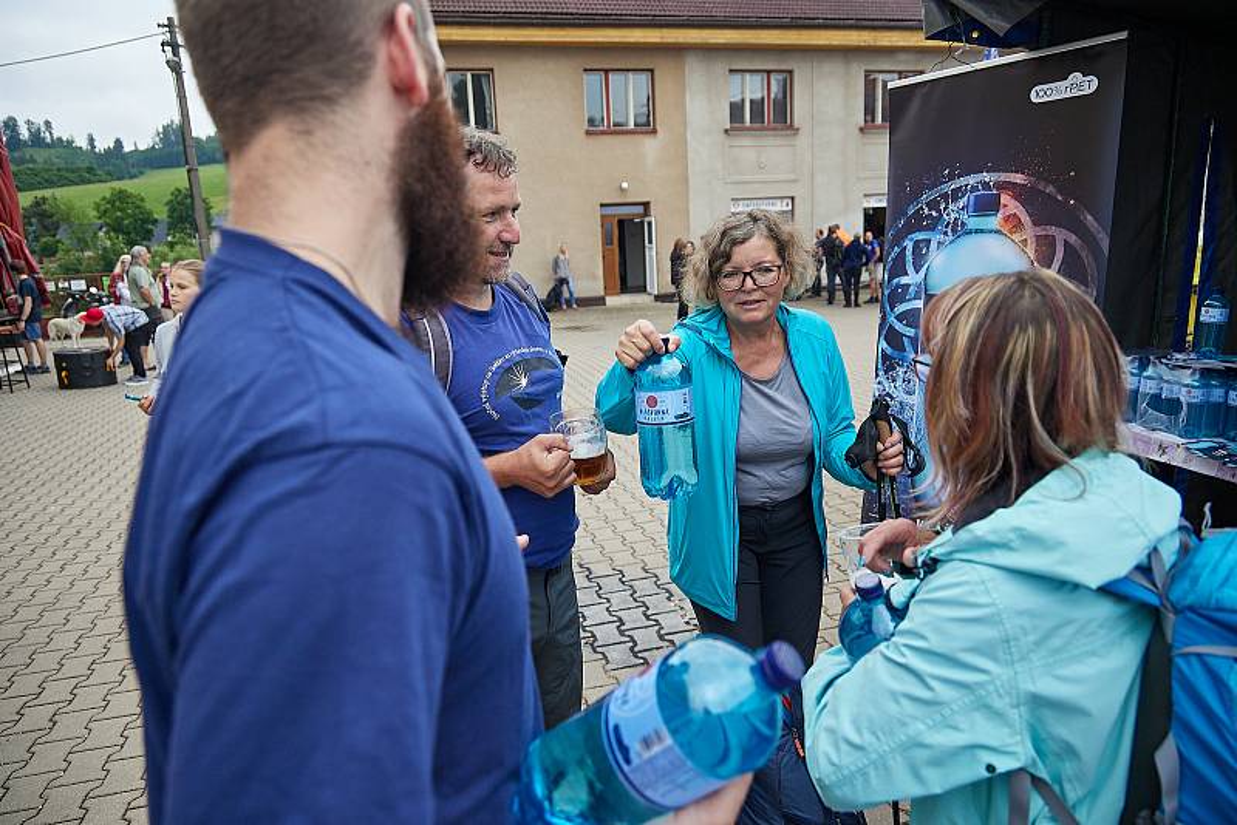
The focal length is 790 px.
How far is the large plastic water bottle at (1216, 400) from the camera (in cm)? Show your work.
Edge pixels: (1216, 370), (1212, 438)
Physical size ≈ 28.1 cm
Size in the image = √((1216 - 1212)² + (438 - 370)²) = 68 px
Depth = focal length · physical size / size in the image = 790 · 28.1 / 68 = 326.5 cm
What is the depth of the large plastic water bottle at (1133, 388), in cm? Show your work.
Edge pixels: (1137, 354), (1134, 422)
Physical size ≈ 30.5 cm
Size in the image = √((1137 - 1134)² + (422 - 354)²) = 68 px
Depth = focal length · physical size / size in the image = 790 · 30.5 / 68 = 354.3 cm
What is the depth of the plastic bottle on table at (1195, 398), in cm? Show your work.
Edge pixels: (1201, 368), (1196, 439)
Physical size ≈ 29.8 cm
Size in the image = √((1201 - 1196)² + (439 - 368)²) = 71 px
Depth = focal length · physical size / size in the image = 790 · 29.8 / 71 = 331.6 cm
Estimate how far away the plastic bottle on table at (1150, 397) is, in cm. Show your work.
Edge pixels: (1154, 357), (1146, 427)
Physical size ≈ 31.1 cm
Size in the image = √((1154 - 1146)² + (427 - 357)²) = 70 px
Depth = focal length · physical size / size in the image = 790 · 31.1 / 70 = 351.0 cm
